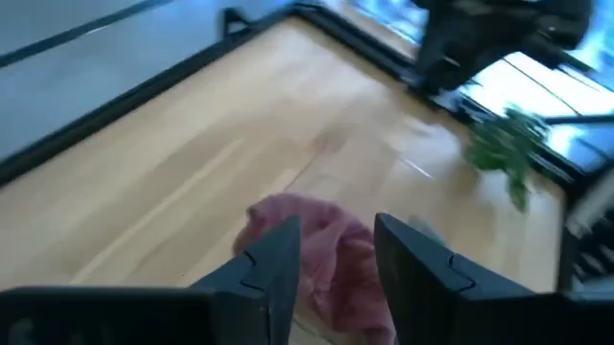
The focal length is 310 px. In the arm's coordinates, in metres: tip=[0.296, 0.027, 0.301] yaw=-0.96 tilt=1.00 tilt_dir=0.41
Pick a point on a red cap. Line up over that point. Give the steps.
Red cap: pixel (321, 243)
Where the gripper would land: below the image
Offset right in the image ≈ 0.047 m
Offset up in the image ≈ 0.066 m
Image right, in the arm's axes = (cos(yaw), sin(yaw)) = (cos(-0.96), sin(-0.96)) = (0.574, -0.819)
Image up, in the arm's axes = (-sin(yaw), cos(yaw)) = (0.819, 0.574)
Move = offset right × image right + offset up × image up = 0.047 × (0.574, -0.819) + 0.066 × (0.819, 0.574) = (0.081, -0.001) m
Target = tip + move = (0.296, 0.027) + (0.081, -0.001) = (0.377, 0.026) m
Distance to move = √(0.081² + (-0.001)²) = 0.081 m
Lined up before the move (within 0.02 m)? 0.081 ≥ 0.02, so no
